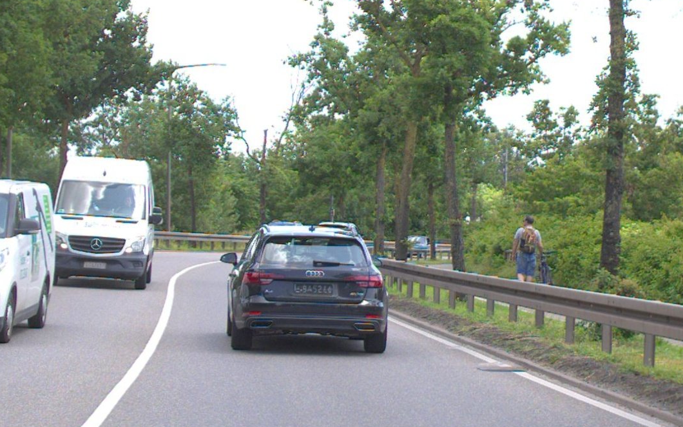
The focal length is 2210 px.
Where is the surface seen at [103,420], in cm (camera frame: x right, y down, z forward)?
(-172, 149, 1595)

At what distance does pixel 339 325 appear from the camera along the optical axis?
2382 centimetres

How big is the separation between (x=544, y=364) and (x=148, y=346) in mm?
4548

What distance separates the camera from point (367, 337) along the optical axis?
2454 centimetres

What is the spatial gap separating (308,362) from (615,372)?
3.73 metres

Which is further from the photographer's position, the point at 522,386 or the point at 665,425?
the point at 522,386

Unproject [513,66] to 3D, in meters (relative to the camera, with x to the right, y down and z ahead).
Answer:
(3.00, -2.54, 38.43)

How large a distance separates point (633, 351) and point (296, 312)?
3628 mm

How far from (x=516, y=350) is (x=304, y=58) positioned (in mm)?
46738

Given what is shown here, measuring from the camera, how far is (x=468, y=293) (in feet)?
116

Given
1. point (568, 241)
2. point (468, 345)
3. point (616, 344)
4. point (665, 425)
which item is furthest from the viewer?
point (568, 241)

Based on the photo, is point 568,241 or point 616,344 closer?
point 616,344

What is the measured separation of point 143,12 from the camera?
73.4 m

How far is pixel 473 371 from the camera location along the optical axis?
21.9m

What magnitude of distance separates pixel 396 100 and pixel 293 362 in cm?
3867

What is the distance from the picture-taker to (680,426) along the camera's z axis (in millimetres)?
16560

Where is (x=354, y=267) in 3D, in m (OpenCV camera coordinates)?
(0.14, 0.58, 23.87)

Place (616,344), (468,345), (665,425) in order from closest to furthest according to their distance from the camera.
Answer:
(665,425) < (616,344) < (468,345)

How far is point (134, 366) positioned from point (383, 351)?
4.33 meters

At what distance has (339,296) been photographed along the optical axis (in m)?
23.8

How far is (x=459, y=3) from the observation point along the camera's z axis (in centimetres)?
3810

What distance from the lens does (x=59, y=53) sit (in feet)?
200
